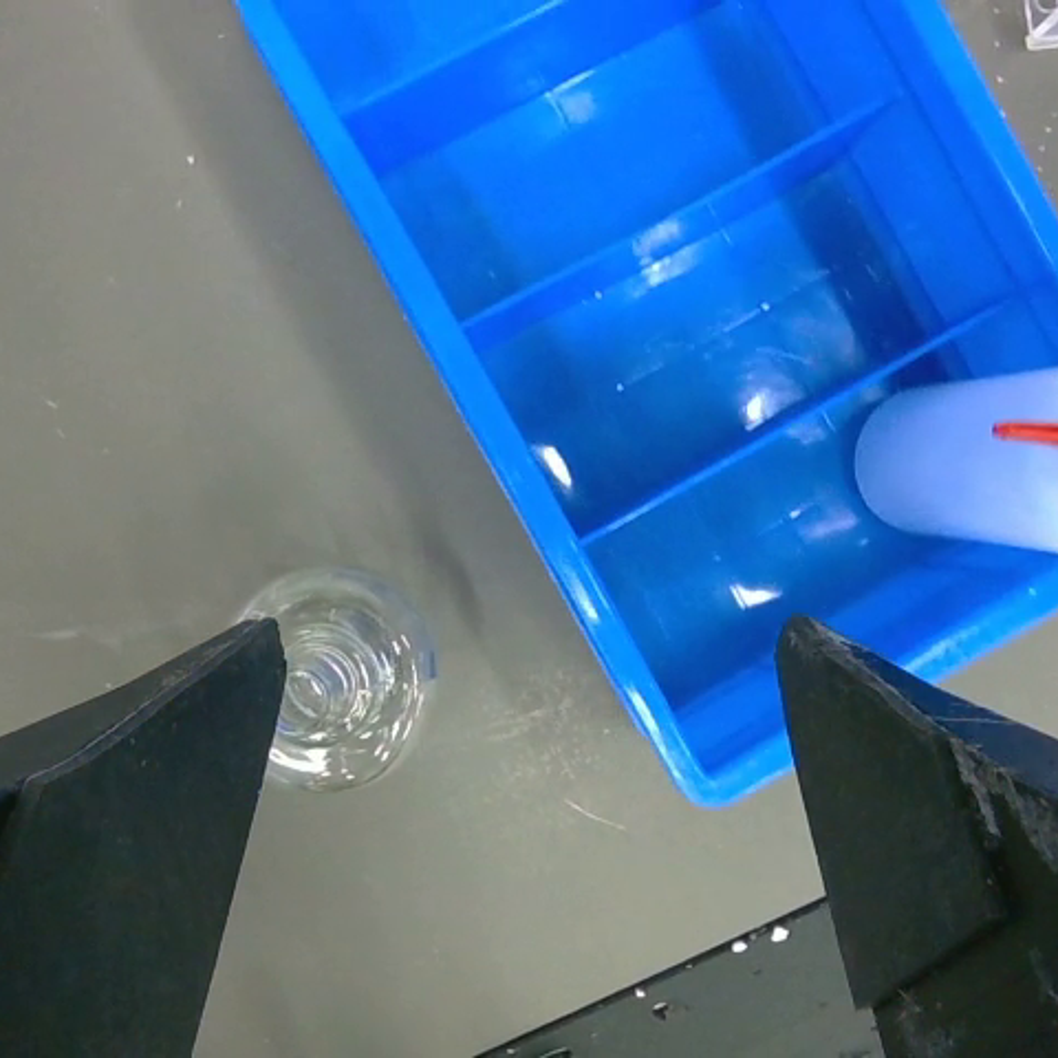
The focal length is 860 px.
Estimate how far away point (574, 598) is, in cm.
26.7
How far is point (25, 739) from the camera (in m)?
0.09
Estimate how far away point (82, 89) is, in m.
0.34
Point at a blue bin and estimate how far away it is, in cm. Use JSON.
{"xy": [673, 232], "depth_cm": 33.1}
